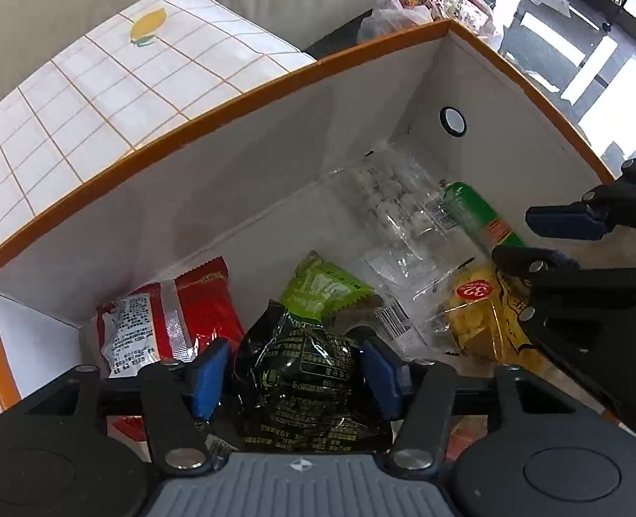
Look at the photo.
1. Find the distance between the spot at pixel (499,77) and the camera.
approximately 19 centimeters
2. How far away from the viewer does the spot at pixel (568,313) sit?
approximately 11 centimeters
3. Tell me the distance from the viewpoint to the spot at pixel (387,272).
approximately 25 centimeters
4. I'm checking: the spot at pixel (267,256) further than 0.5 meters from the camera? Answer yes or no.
no
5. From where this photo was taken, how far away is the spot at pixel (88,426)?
approximately 6 centimeters
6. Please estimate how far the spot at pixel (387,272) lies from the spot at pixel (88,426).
approximately 21 centimeters
